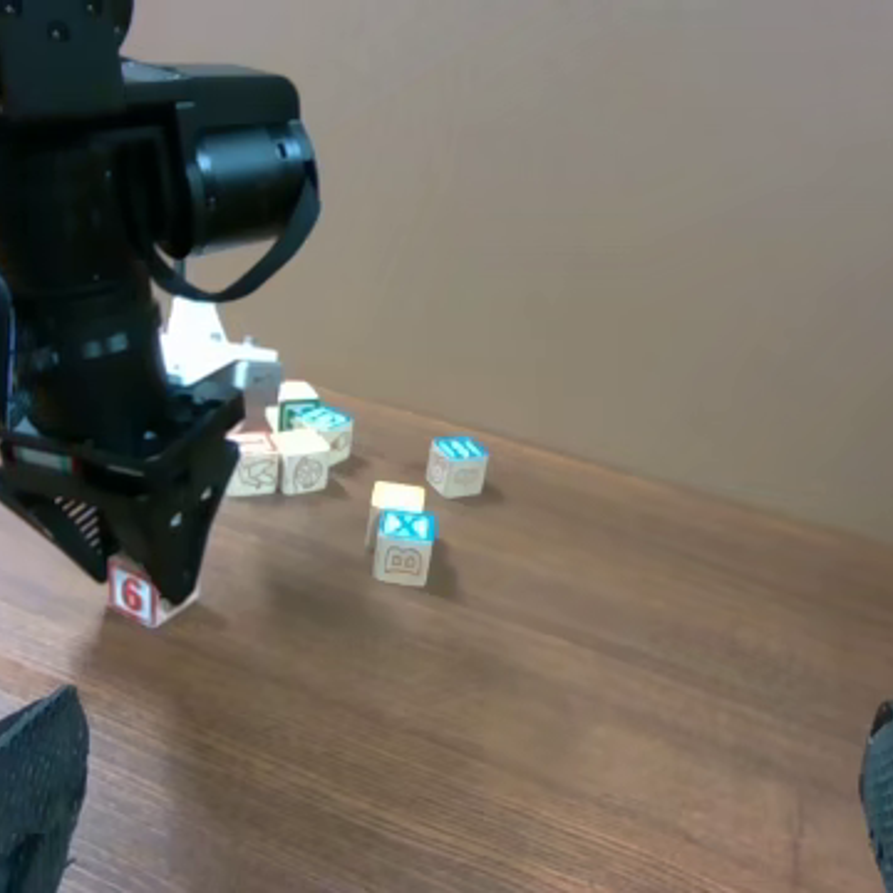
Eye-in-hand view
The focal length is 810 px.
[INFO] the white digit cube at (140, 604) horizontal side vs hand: Left.
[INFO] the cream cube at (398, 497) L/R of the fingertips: Left.
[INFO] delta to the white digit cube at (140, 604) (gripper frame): 16.0 centimeters to the left, 15.4 centimeters down, 24.0 centimeters forward.
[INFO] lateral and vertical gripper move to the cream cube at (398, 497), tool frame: 4.8 centimeters to the left, 15.3 centimeters down.
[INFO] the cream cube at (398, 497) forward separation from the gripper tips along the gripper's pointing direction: 34.4 centimeters.
